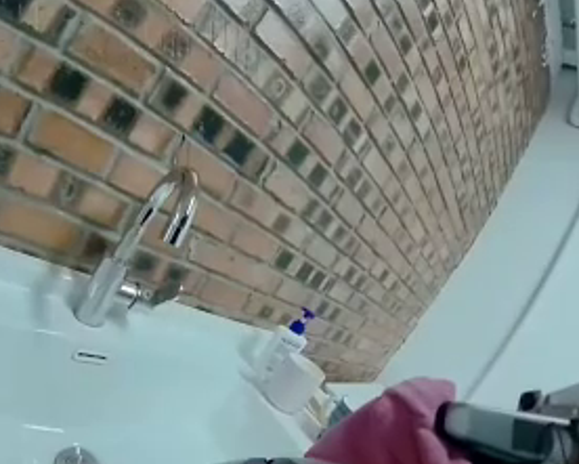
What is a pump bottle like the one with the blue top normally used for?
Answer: It is normally used for dispensing a liquid such as soap or lotion.
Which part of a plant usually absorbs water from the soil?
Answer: The roots usually absorb water from the soil.
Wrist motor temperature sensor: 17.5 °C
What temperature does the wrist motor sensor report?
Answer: The wrist motor sensor reports 17.5 °C.
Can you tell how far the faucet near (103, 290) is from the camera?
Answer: 15.2 in
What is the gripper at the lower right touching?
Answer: It is touching a pink cloth.
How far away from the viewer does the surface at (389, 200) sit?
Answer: 33.9 in
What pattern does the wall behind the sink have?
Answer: The wall has a brick-like tile pattern.
